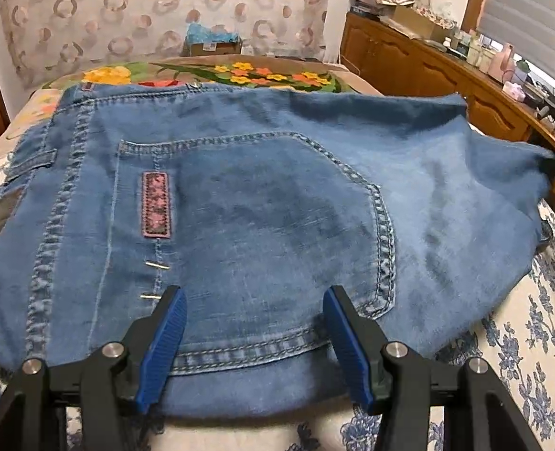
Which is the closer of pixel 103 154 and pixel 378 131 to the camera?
pixel 103 154

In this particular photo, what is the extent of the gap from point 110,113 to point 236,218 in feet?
0.45

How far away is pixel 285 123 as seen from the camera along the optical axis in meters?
0.22

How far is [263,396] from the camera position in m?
0.10

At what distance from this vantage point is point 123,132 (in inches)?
7.37

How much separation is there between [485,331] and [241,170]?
0.20 meters

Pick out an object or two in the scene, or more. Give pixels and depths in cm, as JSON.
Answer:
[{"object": "wooden dresser", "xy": [440, 77], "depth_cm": 121.7}]

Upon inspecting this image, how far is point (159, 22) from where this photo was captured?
1.36 meters

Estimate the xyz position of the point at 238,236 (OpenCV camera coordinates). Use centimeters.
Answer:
(-2.1, 0.6, 15.4)

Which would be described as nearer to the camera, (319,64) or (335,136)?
(335,136)

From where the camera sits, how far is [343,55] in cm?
193.3

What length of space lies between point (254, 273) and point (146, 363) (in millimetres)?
79

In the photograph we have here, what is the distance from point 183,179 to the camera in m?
0.18

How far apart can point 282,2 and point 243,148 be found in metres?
1.90

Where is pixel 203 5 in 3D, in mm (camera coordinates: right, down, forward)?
(-429, -1347, 1384)

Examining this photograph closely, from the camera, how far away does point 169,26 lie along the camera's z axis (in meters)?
1.41

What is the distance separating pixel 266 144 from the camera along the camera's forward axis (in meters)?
0.20

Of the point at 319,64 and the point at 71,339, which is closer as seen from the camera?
the point at 71,339
